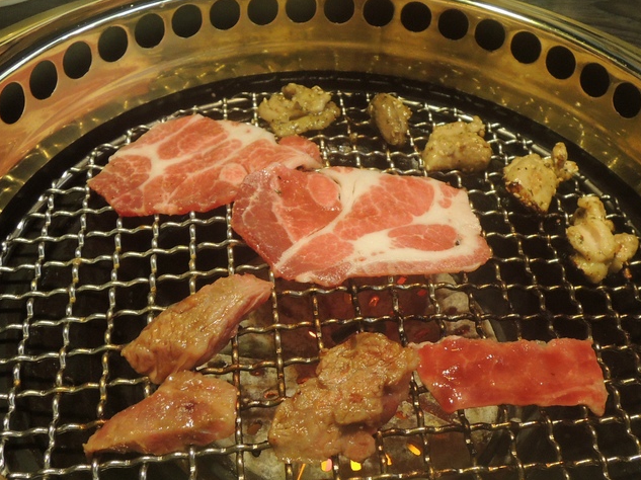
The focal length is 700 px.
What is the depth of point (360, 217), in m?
0.307
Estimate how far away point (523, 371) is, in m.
0.263
